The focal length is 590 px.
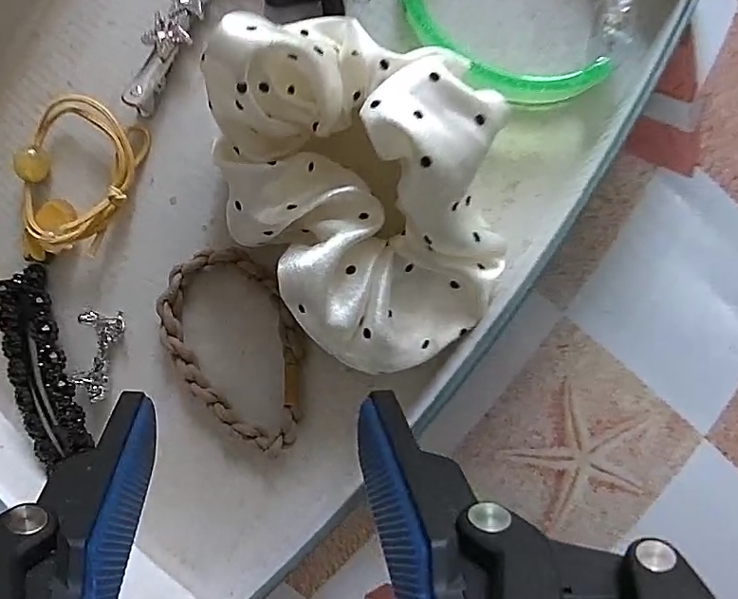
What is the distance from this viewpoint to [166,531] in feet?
0.61

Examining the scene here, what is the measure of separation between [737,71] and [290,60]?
0.487 ft

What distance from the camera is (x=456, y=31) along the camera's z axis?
16.1cm

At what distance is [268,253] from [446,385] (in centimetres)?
6.4

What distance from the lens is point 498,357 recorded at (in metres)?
0.17

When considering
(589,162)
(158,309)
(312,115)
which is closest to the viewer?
(312,115)

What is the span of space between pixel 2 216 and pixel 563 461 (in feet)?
0.70

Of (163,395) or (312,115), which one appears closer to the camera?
(312,115)

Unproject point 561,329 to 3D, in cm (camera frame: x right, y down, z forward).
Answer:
(5.8, 0.9, 17.0)

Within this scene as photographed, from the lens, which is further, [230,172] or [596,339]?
[596,339]

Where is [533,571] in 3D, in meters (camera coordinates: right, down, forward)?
(0.024, 0.037, 0.072)

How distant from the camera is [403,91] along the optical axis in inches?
4.93

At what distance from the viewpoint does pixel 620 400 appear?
0.17m

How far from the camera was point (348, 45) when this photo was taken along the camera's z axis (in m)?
0.13

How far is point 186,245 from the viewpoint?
176 mm

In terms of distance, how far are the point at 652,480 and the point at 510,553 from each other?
12.1 centimetres

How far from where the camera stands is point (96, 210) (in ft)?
0.55

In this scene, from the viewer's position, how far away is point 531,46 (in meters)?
0.16

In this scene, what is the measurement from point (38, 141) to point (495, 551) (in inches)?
7.38

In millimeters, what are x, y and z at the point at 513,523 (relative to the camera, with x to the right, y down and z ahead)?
(23, 33, 81)

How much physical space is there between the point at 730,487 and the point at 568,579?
13.2cm

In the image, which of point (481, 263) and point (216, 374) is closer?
point (481, 263)

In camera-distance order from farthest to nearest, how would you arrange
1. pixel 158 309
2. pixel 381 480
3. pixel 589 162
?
pixel 158 309, pixel 589 162, pixel 381 480
